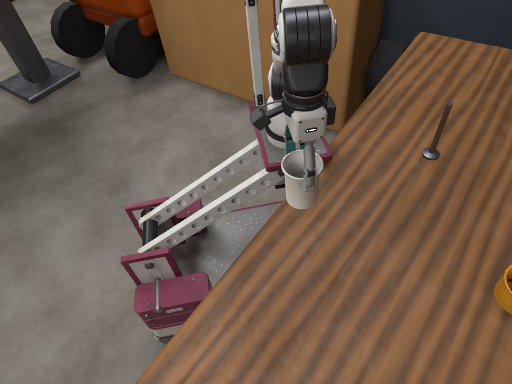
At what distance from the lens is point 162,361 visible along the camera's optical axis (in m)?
0.796

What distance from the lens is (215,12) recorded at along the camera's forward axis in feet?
7.958

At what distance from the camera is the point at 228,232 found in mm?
1752

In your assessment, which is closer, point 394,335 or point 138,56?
point 394,335

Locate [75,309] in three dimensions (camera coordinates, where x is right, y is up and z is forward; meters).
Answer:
(-0.900, -0.586, 1.816)

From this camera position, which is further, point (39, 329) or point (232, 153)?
point (232, 153)

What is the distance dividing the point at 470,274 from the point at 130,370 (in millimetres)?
1421

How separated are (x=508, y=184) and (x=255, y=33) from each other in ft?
2.803

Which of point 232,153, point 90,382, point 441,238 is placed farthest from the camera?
point 232,153

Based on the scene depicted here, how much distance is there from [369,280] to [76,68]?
3492 millimetres

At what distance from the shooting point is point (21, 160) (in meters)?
2.608

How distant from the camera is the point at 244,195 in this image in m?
1.238

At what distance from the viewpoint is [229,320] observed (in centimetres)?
84.3

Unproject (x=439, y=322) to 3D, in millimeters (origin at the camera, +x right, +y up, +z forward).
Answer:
(403, -287, 801)

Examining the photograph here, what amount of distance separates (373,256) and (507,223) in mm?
370

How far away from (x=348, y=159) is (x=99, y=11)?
298.5cm

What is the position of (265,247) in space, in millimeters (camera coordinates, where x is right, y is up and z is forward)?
(25, -147, 965)

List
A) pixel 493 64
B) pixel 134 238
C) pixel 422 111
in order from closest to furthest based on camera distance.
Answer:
pixel 422 111, pixel 493 64, pixel 134 238

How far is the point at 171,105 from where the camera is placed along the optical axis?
2.900m

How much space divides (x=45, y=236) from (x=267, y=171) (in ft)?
5.444

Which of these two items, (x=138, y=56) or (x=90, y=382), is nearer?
(x=90, y=382)

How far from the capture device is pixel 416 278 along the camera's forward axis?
2.862 feet

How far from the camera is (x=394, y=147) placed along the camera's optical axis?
1.171m
